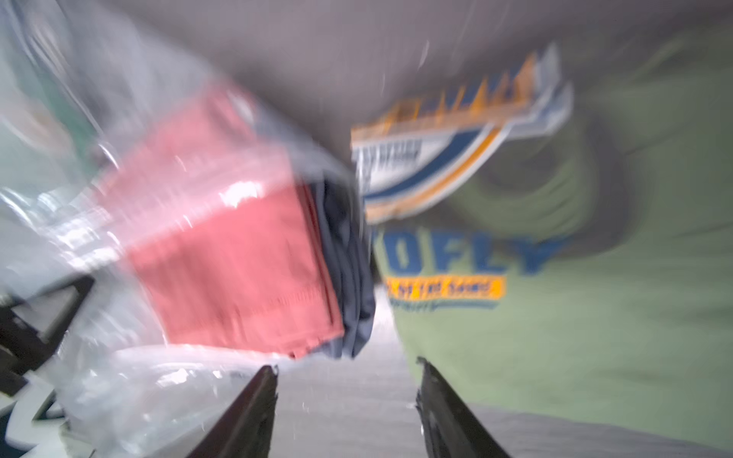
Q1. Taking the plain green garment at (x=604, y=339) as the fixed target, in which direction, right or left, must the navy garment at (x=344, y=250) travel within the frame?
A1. right

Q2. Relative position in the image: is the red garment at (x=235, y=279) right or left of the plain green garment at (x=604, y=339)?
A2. left

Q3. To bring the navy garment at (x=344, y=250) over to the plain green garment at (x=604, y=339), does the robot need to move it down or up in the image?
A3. down

